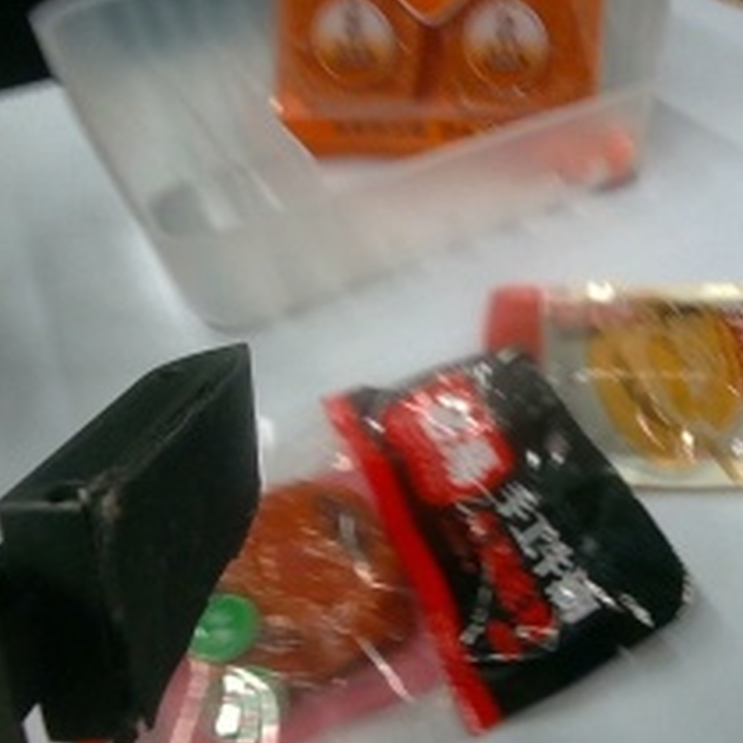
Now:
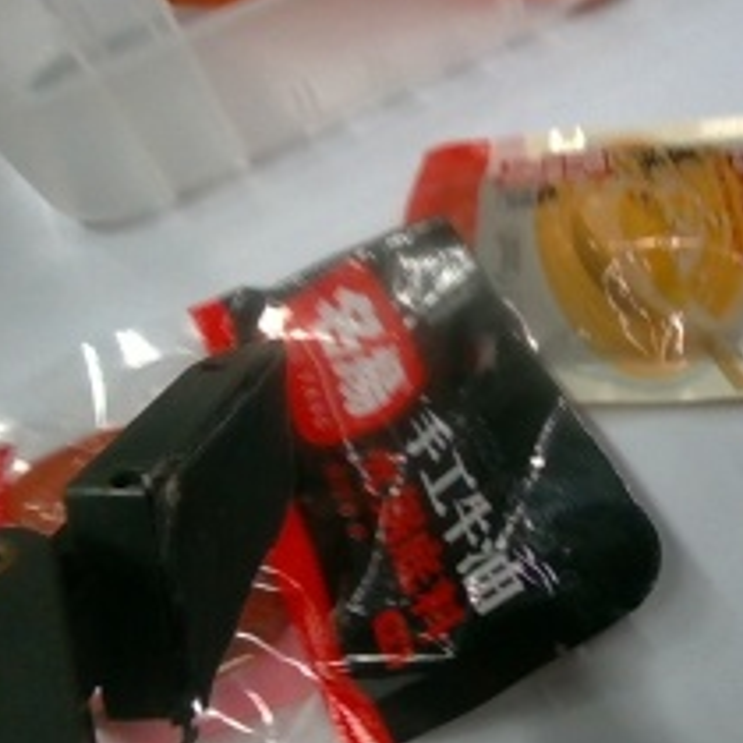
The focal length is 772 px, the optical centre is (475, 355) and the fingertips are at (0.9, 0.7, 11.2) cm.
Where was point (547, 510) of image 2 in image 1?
[612, 553]
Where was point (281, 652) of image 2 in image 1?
[419, 651]
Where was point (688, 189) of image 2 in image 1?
[694, 335]
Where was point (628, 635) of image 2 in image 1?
[661, 647]
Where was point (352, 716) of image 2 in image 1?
[471, 697]
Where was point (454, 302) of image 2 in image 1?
[532, 409]
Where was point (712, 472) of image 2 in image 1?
[717, 538]
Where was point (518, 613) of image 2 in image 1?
[596, 624]
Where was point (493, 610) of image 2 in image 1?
[578, 622]
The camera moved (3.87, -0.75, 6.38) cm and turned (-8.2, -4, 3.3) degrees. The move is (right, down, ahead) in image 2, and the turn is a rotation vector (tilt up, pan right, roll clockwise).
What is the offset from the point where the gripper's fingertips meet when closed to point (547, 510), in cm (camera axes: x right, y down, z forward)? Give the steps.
Same point in image 1: (612, 553)
Lens distortion: small
Without the rotation = (612, 553) rotated by (8.2, 4, -3.3) degrees = (672, 431)
Shift in x = 672 - 547 = 125 px
Pixels from centre = 672 - 475 = 197 px
Depth = (focal length · move right - pixels from centre · move ahead) / shift = (772 · 3.87 - 197 · 6.38) / 125 = (2987.64 - 1256.86) / 125 = 1730.78 / 125 = 13.8 cm
Right of the camera = (x - centre x) · depth / focal length = (547 - 475) · 13.8 / 772 = 1.3 cm
Down from the camera = (y - centre y) · depth / focal length = (510 - 355) · 13.8 / 772 = 2.8 cm
From the fingertips = (right, down, depth) - fingertips = (1.3, 2.8, 13.8) - (0.9, 0.7, 11.2) = (0.4, 2.1, 2.6) cm
Is that point where the fingertips would close? no
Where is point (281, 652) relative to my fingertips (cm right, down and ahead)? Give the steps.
Same point in image 1: (419, 651)
Lens distortion: small
Without the rotation = (419, 651) rotated by (8.2, 4, -3.3) degrees = (488, 531)
Shift in x = 488 - 281 = 207 px
Pixels from centre = 488 - 475 = 13 px
Depth = (focal length · move right - pixels from centre · move ahead) / shift = (772 · 3.87 - 13 · 6.38) / 207 = (2987.64 - 82.94) / 207 = 2904.7 / 207 = 14.0 cm
Right of the camera = (x - centre x) · depth / focal length = (281 - 475) · 14.0 / 772 = -3.5 cm
Down from the camera = (y - centre y) · depth / focal length = (652 - 355) · 14.0 / 772 = 5.4 cm
From the fingertips = (right, down, depth) - fingertips = (-3.5, 5.4, 14.0) - (0.9, 0.7, 11.2) = (-4.4, 4.7, 2.8) cm
Is that point where the fingertips would close? no
